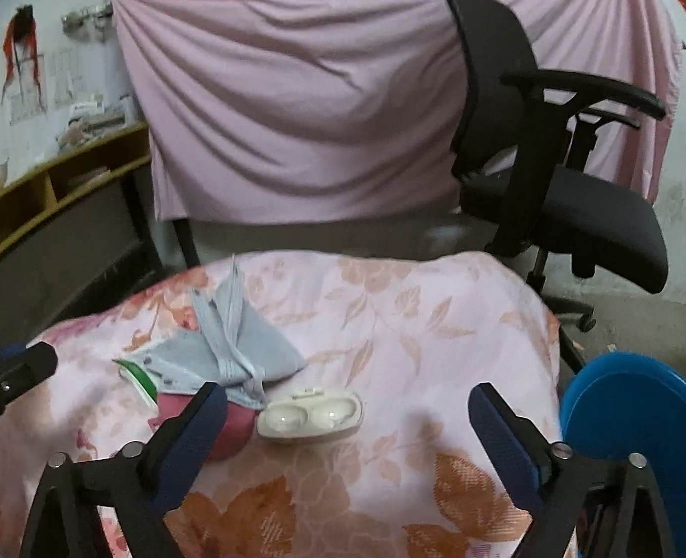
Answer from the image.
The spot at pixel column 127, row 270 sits 117.7 cm from the camera.
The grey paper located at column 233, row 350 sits 14.1 cm from the camera.
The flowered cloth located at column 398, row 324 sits 19.5 cm from the camera.
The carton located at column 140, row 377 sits 15.4 cm from the camera.
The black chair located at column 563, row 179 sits 51.0 cm from the camera.
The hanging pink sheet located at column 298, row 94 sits 78.5 cm from the camera.
